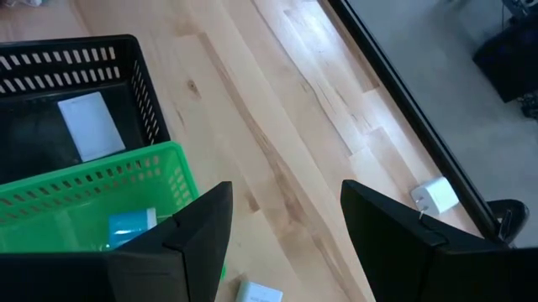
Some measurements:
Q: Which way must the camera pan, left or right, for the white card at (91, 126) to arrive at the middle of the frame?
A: Left
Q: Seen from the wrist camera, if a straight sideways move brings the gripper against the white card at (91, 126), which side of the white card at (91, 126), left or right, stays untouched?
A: Left
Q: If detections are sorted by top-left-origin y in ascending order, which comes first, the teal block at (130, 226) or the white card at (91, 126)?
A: The white card
